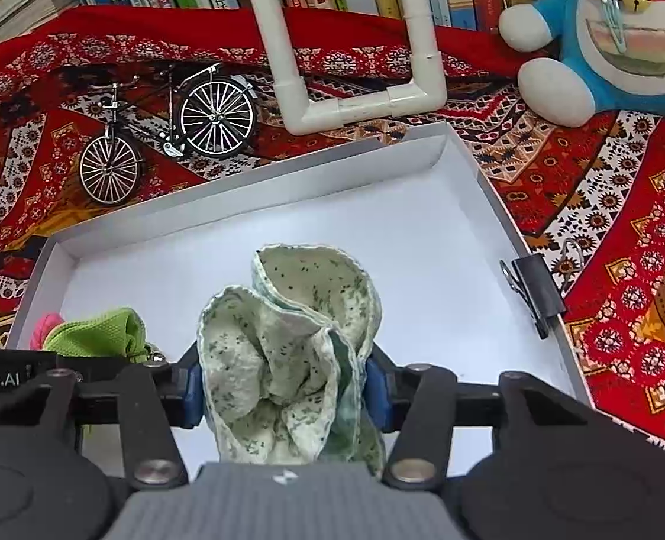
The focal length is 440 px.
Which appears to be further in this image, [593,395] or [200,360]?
[593,395]

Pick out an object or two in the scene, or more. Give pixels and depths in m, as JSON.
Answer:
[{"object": "pale green floral scrunchie", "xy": [286, 335], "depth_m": 0.120}, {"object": "binder clip", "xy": [535, 294], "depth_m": 0.175}]

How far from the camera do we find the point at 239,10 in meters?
0.303

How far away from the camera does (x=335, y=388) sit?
4.51 inches

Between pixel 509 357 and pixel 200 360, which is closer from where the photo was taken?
pixel 200 360

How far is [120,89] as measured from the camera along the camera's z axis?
33.7 centimetres

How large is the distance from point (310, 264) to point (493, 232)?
0.414ft

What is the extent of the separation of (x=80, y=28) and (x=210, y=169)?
0.170m

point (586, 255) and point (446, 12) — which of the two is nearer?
point (586, 255)

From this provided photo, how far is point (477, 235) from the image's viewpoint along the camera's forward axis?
9.20 inches

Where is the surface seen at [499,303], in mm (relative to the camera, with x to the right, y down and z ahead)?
(82, 17, 207)

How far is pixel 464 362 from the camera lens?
194mm

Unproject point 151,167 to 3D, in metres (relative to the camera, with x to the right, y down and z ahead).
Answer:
(-0.159, -0.089, 0.358)

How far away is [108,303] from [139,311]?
0.031 m

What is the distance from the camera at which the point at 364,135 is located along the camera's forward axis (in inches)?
13.02

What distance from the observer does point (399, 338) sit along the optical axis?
21.3 centimetres

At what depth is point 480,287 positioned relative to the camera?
21.6cm
